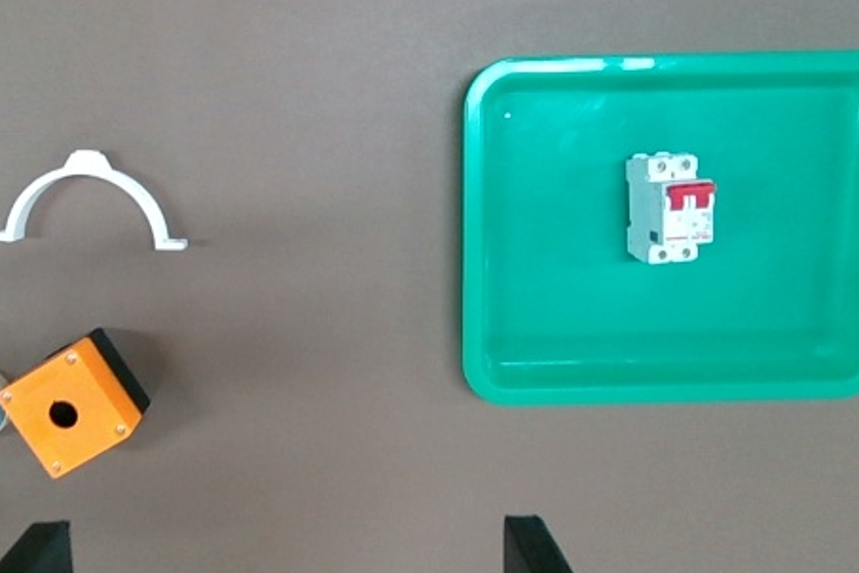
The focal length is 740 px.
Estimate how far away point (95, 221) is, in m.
0.574
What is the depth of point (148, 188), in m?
0.569
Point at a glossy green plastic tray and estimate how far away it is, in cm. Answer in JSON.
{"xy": [780, 310], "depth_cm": 58.1}
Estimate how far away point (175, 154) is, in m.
0.564
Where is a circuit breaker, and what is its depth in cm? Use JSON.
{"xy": [670, 200], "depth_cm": 50.2}
